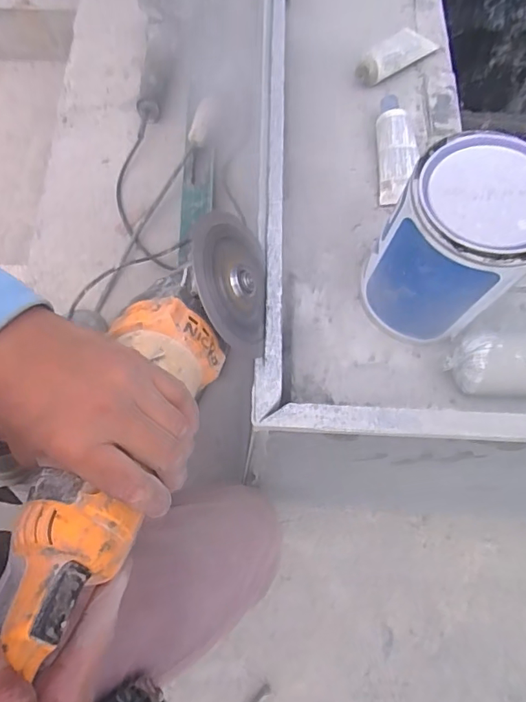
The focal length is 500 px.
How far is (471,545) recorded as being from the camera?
0.757 meters

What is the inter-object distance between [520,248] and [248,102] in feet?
2.646

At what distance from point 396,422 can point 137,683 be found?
319 mm

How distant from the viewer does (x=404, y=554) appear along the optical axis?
0.744m

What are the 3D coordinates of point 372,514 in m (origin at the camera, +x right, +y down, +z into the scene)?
(0.168, 0.255, 0.764)

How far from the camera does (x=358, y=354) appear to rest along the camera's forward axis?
0.422 meters

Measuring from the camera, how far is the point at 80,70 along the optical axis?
112.8 cm

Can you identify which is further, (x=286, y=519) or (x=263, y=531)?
(x=286, y=519)

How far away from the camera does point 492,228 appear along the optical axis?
0.329 m

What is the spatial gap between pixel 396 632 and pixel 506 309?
1.625 ft

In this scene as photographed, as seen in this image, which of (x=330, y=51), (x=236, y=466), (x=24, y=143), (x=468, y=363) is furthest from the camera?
(x=24, y=143)

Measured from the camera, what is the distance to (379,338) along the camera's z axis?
43.0cm

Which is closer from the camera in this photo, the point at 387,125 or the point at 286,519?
the point at 387,125

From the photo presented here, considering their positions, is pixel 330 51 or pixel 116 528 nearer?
pixel 116 528

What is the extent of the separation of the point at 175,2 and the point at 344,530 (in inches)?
42.85

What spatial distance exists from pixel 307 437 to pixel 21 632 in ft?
0.747

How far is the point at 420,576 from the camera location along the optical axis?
72.9 centimetres

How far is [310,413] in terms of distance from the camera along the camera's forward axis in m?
0.356

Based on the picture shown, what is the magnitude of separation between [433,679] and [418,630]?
0.063m

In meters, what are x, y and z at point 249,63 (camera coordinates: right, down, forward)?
(-0.031, -0.567, 1.050)

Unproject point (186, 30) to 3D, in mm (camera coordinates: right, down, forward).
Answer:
(-166, -676, 1115)

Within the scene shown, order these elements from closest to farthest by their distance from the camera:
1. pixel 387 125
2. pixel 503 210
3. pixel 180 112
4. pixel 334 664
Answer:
1. pixel 503 210
2. pixel 387 125
3. pixel 334 664
4. pixel 180 112

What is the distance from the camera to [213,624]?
475 millimetres
